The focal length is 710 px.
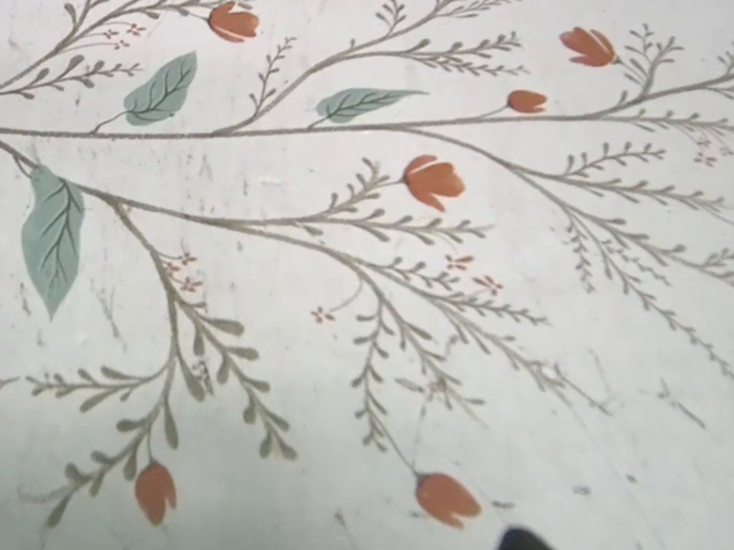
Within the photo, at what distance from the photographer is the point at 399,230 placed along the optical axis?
0.187 meters

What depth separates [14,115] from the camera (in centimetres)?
17.3

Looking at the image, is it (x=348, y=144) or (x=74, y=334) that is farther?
(x=348, y=144)

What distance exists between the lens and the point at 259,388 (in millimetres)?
157

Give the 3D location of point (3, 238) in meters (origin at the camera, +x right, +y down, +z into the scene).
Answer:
(-0.087, -0.007, 0.156)

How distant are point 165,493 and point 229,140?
8.7 cm

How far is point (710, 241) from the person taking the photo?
209 mm

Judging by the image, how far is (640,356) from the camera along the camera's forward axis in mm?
187

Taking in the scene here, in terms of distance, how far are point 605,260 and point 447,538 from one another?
0.256 ft

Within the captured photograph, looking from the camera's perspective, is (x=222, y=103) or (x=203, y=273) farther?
(x=222, y=103)

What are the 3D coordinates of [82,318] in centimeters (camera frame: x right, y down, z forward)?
(-6.4, 1.0, 15.3)

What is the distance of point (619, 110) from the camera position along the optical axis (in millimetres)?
225

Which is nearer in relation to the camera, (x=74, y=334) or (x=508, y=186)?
(x=74, y=334)

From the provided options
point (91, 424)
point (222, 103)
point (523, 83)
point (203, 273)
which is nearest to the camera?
point (91, 424)

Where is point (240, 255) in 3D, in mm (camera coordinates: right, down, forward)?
(-30, -4, 171)

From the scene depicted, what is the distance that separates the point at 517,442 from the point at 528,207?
0.192 ft

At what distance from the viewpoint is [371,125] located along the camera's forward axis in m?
0.202

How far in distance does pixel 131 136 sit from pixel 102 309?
0.160 feet

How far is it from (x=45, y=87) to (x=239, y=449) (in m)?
0.107

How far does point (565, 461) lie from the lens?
169 mm

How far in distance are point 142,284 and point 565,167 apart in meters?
0.116

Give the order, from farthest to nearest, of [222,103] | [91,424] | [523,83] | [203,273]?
[523,83]
[222,103]
[203,273]
[91,424]

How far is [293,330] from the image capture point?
166mm
